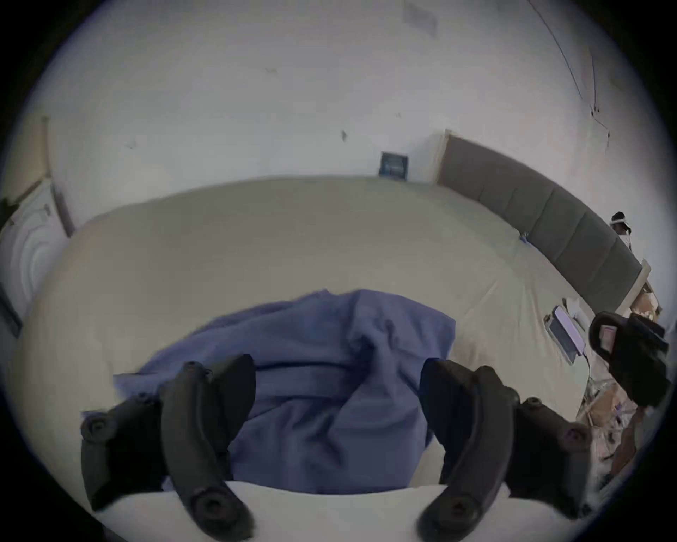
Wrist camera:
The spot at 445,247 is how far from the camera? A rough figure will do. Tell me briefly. Looks like 0.46 meters.
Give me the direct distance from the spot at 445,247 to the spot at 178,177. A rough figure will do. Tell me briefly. It comes to 1.04 meters.
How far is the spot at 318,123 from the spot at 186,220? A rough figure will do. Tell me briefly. It comes to 0.66 meters.
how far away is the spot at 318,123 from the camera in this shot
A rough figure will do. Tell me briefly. About 0.71 meters.
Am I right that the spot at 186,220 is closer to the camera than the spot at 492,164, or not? Yes.
